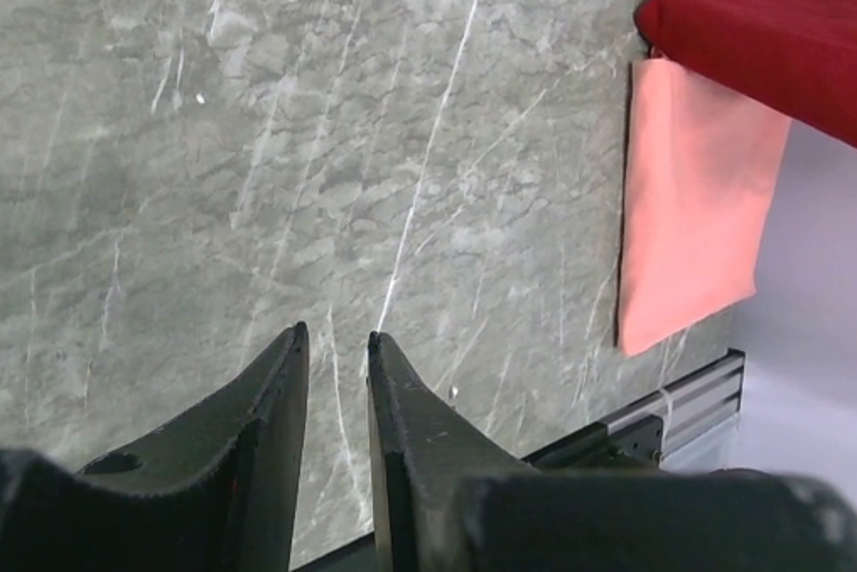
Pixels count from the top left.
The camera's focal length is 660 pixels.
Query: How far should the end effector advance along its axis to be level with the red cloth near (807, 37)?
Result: 30.0 centimetres
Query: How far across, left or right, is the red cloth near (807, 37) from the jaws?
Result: right by 28.5 centimetres
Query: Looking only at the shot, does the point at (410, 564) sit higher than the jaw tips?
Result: no
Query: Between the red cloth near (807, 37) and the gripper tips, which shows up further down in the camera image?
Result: the gripper tips
